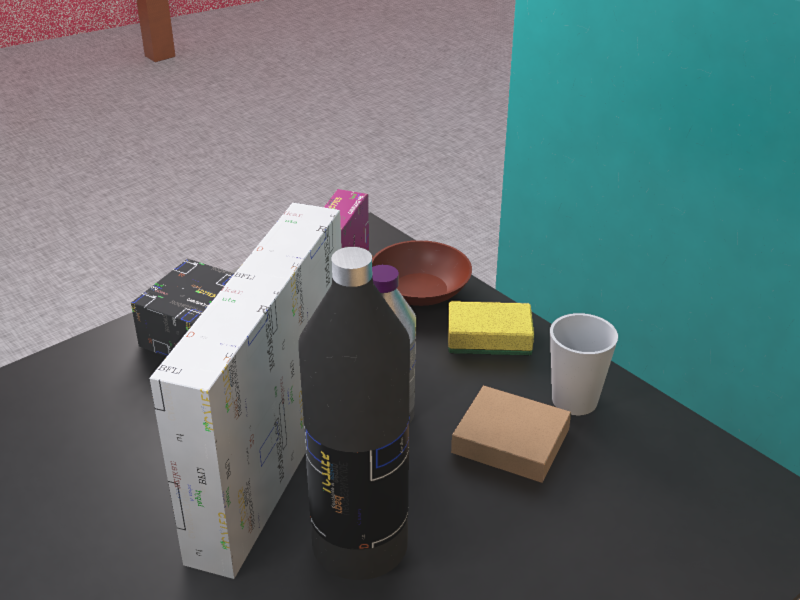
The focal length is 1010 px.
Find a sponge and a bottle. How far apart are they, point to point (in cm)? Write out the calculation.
Sponge: at (490, 328), depth ≈ 114.7 cm
Bottle: at (356, 423), depth ≈ 78.8 cm
Offset in the image plane ≈ 15.1 cm
Depth offset = 114.7 - 78.8 = 35.9 cm
Distance = √(offset in the image plane² + depth offset²) = √(15.1² + 35.9²) = 38.9 cm
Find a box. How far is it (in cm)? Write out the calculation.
Location: (243, 392)
Opposite edges: (201, 569), (256, 247)
Apparent size = √((256 - 201)² + (569 - 247)²) = 327 px
True size ≈ 29.2 cm
Distance = focal length × true size / apparent size = 1010 × 29.2 / 327 = 90.2 cm
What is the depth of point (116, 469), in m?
1.006
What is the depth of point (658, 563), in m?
0.911
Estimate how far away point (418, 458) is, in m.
1.020
